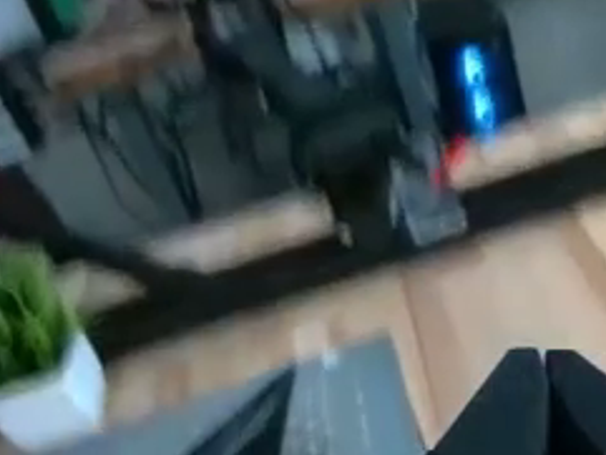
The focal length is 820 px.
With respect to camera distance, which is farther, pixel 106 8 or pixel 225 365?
pixel 106 8

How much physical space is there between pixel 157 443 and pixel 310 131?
337 millimetres

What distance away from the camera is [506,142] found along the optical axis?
0.849 m

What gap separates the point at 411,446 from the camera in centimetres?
33.1

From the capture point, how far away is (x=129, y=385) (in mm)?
718

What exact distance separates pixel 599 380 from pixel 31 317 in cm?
59.0

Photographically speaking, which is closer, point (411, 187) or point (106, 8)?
point (411, 187)

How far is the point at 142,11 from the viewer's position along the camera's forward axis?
6.217 ft

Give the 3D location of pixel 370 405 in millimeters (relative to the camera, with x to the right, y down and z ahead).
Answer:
(31, 79, 362)

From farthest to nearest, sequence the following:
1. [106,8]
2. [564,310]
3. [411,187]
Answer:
[106,8] → [411,187] → [564,310]

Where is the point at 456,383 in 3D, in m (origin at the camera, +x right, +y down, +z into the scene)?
(0.110, 0.112, 0.575)

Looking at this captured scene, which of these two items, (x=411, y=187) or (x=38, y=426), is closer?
(x=38, y=426)

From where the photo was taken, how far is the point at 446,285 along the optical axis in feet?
2.230

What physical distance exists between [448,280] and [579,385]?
60.2 centimetres

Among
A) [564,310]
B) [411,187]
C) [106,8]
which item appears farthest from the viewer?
[106,8]

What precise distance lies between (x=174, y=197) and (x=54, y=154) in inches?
13.08

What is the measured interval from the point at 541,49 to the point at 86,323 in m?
2.927

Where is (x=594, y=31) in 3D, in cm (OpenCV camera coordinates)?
(123.3, -83.9, 331.9)

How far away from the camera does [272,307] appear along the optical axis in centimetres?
74.0

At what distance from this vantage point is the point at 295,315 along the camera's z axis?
716 mm

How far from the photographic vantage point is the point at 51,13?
205.9 centimetres

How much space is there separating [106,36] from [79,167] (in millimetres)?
441

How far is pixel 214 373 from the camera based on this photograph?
68.8cm
